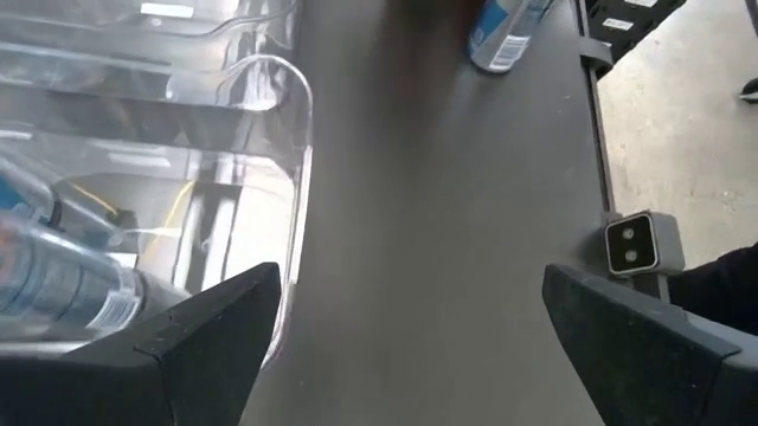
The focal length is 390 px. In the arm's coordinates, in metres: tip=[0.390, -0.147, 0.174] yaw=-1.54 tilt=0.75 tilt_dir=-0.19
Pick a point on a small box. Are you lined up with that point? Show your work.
Small box: pixel (642, 243)
Spot straight below the gripper: (347, 335)
Gap right in the picture ≈ 0.218 m
Gap up in the picture ≈ 0.066 m
Picture right, in the arm's axes = (cos(yaw), sin(yaw)) = (cos(-1.54), sin(-1.54)) = (0.031, -1.000)
Picture up, in the arm's axes = (-sin(yaw), cos(yaw)) = (1.000, 0.031)
Move = gap right × picture right + gap up × picture up = 0.218 × (0.031, -1.000) + 0.066 × (1.000, 0.031) = (0.073, -0.216) m
New position = tip + move = (0.390, -0.147) + (0.073, -0.216) = (0.463, -0.363) m
Distance to move = √(0.073² + (-0.216)²) = 0.228 m
Lined up (within 0.02 m)? 0.228 ≥ 0.02, so no
